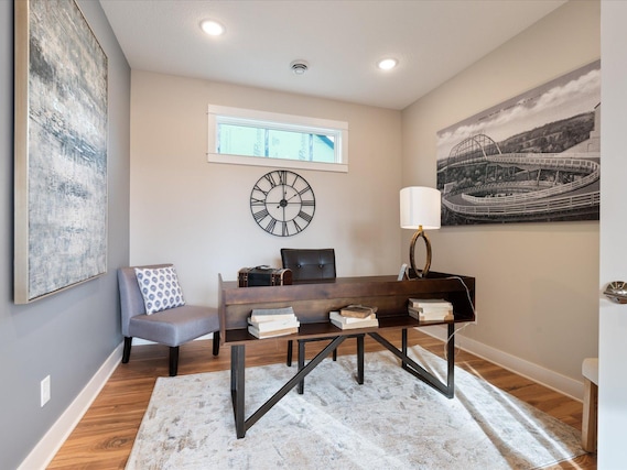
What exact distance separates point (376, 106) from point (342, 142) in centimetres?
69

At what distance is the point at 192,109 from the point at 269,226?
1487 mm

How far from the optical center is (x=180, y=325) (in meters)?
2.30

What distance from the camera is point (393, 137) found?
3961 millimetres

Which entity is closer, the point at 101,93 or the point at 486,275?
the point at 101,93

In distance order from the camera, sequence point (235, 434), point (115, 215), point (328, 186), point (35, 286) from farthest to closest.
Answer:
1. point (328, 186)
2. point (115, 215)
3. point (235, 434)
4. point (35, 286)

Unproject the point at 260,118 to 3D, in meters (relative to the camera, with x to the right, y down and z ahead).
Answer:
(-0.60, -1.32, 3.34)

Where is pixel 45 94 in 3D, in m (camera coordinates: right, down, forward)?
(-1.24, -0.65, 1.35)

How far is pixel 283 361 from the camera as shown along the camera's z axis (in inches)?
104

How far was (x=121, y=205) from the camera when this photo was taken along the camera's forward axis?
267 centimetres

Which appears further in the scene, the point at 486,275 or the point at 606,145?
the point at 486,275

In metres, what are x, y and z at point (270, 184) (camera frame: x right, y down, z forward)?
(-0.50, -0.58, 3.40)

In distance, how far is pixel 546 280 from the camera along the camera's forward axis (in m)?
2.28

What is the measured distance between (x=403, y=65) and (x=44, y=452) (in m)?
3.77

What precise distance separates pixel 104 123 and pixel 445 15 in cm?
266

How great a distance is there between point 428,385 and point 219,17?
10.3 ft

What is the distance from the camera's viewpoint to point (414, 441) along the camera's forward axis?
62.4 inches

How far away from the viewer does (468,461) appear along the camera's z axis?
57.3 inches

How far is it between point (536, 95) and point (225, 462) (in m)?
3.17

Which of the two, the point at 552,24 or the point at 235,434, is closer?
the point at 235,434

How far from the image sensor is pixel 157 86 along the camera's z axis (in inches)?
119

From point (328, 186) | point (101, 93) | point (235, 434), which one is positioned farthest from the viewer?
point (328, 186)

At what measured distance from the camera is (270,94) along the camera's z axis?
3.40 metres
